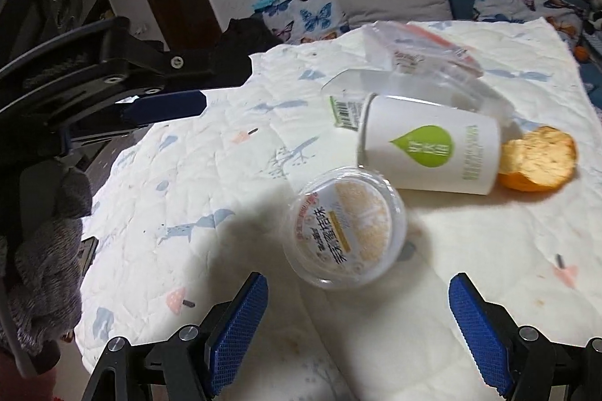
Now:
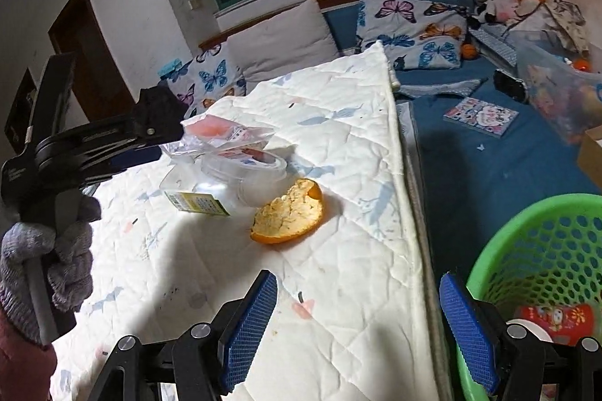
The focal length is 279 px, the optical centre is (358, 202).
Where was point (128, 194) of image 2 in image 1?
[233, 104]
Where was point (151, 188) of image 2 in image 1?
[274, 99]
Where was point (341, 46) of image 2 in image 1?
[455, 15]
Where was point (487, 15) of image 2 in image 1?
out of view
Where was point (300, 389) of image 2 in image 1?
hidden
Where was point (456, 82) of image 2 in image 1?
hidden
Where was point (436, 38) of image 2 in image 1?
hidden
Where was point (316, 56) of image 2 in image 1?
[430, 18]
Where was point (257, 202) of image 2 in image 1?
hidden
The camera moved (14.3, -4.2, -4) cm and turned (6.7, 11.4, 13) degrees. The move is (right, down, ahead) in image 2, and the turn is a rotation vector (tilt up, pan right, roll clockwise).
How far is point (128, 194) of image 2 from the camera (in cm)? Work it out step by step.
Same point in image 1: (233, 104)
Lens distortion: too large to triangulate
Depth by eye: about 40.5 cm
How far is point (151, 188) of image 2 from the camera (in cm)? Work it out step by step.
Same point in image 1: (274, 99)
Lens distortion: too large to triangulate
Depth by eye: about 38.4 cm
